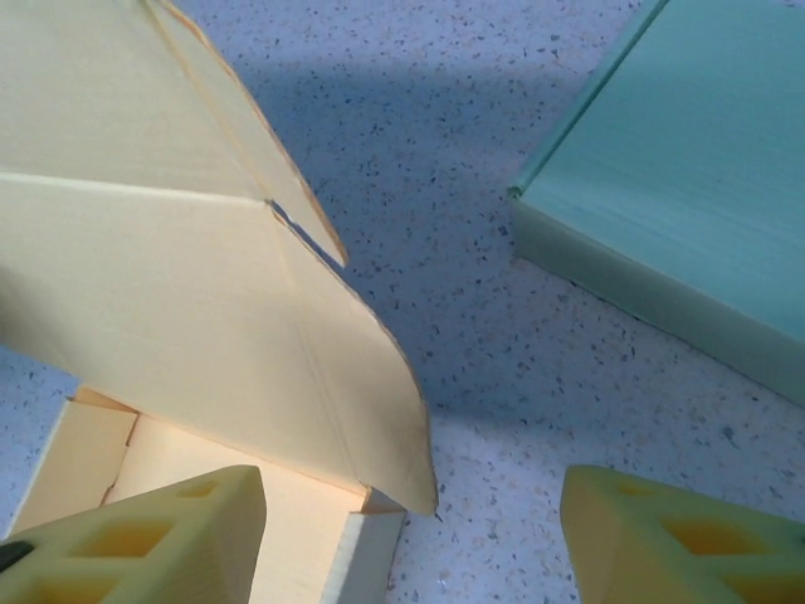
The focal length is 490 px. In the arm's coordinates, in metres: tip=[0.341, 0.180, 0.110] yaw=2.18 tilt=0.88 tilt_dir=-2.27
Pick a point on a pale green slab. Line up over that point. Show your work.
Pale green slab: at (679, 164)
Where the gripper would land: (493, 497)
Gap right in the picture ≈ 0.074 m
Gap up in the picture ≈ 0.098 m
Picture right, in the arm's axes = (cos(yaw), sin(yaw)) = (cos(2.18), sin(2.18)) = (-0.572, 0.820)
Picture up, in the arm's axes = (-sin(yaw), cos(yaw)) = (-0.820, -0.572)
Move = gap right × picture right + gap up × picture up = 0.074 × (-0.572, 0.820) + 0.098 × (-0.820, -0.572) = (-0.123, 0.005) m
New position = tip + move = (0.341, 0.180) + (-0.123, 0.005) = (0.218, 0.185) m
Distance to move = √((-0.123)² + 0.005²) = 0.123 m
Lined up before the move (within 0.02 m)? 0.123 ≥ 0.02, so no
